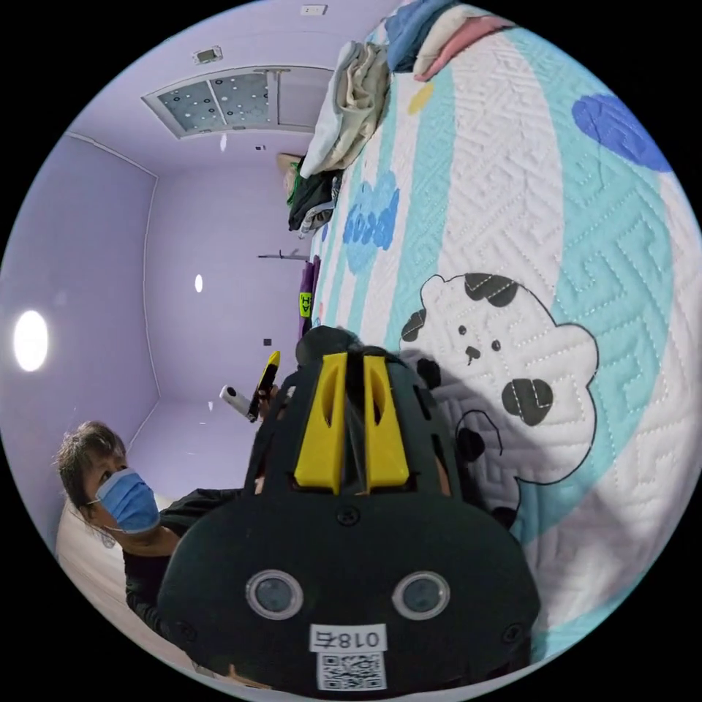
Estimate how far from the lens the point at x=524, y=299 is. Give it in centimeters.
8.9 cm
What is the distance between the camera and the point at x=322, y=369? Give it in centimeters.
10.5 cm
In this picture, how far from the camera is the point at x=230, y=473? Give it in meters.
2.056 m
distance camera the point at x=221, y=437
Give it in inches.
98.1 in
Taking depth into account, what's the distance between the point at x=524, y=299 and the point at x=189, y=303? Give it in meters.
3.459 m
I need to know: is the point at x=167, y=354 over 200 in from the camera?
nope
